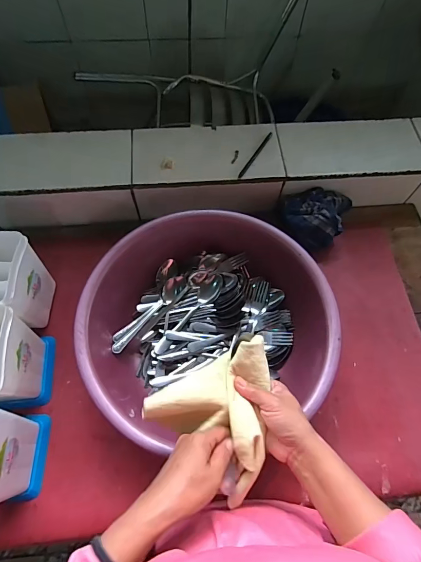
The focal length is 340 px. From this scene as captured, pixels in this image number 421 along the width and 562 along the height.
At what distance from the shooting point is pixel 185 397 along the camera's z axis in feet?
1.241

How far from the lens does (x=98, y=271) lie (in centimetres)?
55.5

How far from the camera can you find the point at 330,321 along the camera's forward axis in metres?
0.528

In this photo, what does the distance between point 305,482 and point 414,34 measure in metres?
1.615

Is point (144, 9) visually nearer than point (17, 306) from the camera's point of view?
No

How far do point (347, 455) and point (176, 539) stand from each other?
34.0cm

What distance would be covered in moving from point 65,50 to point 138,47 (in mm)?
293

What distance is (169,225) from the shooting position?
612mm

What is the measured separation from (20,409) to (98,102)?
1.408 meters

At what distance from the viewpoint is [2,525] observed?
49.7cm

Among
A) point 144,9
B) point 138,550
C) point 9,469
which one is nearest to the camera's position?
point 138,550

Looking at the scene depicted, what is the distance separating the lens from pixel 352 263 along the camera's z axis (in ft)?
2.277

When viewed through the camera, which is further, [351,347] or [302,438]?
[351,347]

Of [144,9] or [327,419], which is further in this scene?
[144,9]

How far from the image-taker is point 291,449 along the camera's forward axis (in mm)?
376

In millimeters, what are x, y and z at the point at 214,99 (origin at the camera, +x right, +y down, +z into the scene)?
(17, -700, 1318)

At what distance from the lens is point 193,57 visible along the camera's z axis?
140.9 cm

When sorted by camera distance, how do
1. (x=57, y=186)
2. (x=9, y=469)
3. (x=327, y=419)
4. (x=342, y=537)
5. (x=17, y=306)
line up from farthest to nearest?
1. (x=57, y=186)
2. (x=327, y=419)
3. (x=17, y=306)
4. (x=9, y=469)
5. (x=342, y=537)

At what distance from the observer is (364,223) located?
0.751m

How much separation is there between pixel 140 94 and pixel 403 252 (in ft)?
4.263

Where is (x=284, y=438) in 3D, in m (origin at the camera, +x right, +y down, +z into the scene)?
(0.080, 0.171, 0.372)

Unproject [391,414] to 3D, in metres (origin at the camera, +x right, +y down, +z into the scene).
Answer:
(0.309, 0.228, 0.582)

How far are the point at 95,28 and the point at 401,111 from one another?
4.233 feet
